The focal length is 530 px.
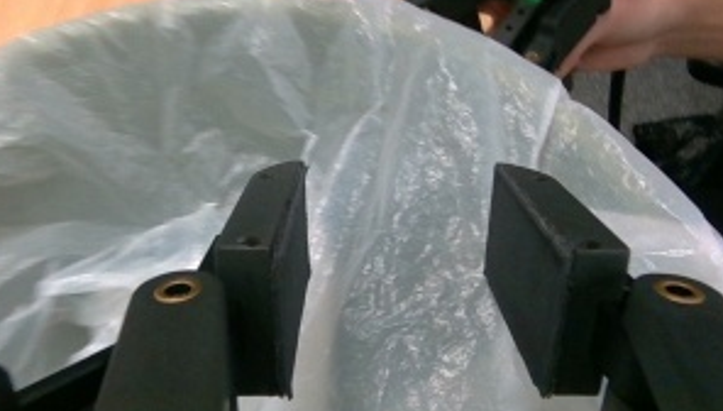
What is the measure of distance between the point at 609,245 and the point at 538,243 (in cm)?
1.1

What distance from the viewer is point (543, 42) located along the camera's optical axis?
0.234 m

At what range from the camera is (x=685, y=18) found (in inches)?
11.62

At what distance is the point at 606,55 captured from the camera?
298 millimetres

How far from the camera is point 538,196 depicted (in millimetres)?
95

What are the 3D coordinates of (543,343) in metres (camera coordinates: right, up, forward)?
(0.029, -0.022, 0.085)

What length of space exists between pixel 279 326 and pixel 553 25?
0.677 ft

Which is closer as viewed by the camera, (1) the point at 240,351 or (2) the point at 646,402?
(2) the point at 646,402

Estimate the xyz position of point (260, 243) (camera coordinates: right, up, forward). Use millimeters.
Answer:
(-15, -6, 80)

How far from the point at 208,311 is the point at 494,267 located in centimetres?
6.0

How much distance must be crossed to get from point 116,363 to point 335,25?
118 mm

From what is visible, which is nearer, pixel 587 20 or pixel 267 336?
pixel 267 336

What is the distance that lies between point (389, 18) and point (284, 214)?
8.6 centimetres

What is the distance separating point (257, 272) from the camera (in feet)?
0.258

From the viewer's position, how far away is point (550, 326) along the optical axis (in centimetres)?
8.2

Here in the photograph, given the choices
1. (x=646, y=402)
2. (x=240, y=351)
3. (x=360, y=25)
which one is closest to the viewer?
(x=646, y=402)

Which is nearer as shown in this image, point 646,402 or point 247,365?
point 646,402

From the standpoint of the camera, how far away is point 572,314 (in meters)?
0.080

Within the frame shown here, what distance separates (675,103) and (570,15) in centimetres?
101.9

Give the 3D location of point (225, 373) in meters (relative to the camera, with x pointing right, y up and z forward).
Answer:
(-0.016, -0.019, 0.061)

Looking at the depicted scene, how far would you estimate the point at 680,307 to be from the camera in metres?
0.071

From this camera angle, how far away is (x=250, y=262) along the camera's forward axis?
79mm

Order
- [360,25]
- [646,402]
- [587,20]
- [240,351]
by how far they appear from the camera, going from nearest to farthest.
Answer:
[646,402] → [240,351] → [360,25] → [587,20]
